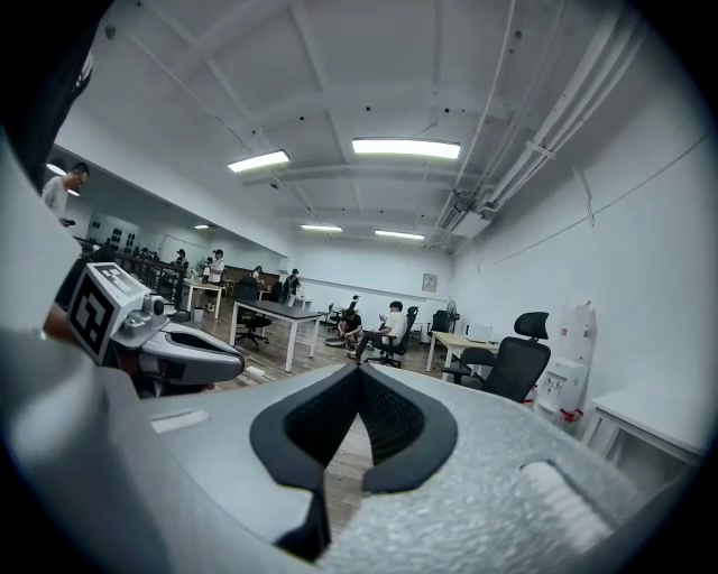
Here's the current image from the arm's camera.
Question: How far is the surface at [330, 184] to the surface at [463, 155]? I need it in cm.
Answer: about 264.3 cm

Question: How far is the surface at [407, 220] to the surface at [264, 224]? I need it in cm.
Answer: about 406.8 cm

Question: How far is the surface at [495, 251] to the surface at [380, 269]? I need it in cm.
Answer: about 324.3 cm

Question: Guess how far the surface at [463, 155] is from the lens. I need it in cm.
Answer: about 194.8 cm

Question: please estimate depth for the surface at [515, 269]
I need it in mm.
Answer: about 1930 mm

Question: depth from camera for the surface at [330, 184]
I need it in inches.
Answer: about 133.6 in

